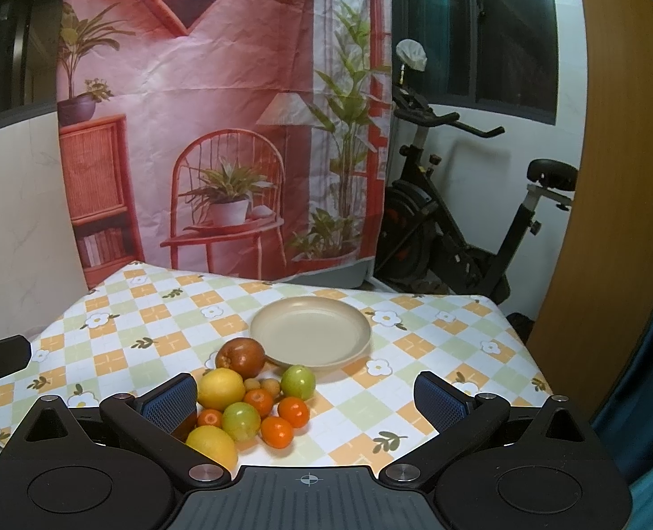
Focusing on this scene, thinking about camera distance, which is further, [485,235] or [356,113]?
[485,235]

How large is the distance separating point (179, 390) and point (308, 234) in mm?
1237

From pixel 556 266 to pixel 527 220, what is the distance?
1.226 ft

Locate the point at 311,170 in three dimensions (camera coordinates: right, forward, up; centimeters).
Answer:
(-5.5, 123.1, 35.9)

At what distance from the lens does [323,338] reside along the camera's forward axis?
1.753 feet

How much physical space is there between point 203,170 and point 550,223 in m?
1.374

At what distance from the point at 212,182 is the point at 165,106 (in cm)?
30.3

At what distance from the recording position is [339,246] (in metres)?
1.454

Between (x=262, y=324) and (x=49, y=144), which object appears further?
(x=49, y=144)

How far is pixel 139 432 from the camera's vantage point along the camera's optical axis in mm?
64

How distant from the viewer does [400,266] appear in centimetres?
160.7

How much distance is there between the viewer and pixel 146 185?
2.930 ft

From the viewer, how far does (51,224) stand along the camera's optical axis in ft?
3.086

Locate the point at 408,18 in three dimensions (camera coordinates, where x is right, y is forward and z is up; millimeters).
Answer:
(540, 1643, 1576)

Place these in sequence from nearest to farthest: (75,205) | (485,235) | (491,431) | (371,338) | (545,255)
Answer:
(491,431)
(371,338)
(75,205)
(545,255)
(485,235)

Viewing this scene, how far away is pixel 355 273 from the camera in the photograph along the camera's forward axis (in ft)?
5.225

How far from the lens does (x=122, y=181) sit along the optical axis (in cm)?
84.0

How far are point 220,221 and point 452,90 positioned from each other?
56.35 inches

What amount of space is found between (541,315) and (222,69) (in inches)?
46.59

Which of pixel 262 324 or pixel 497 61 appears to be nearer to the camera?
pixel 262 324

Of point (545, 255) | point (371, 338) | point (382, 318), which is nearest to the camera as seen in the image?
point (371, 338)

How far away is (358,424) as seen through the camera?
0.380 meters

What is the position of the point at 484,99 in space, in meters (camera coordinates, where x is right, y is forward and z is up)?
(0.810, 1.417, 0.857)
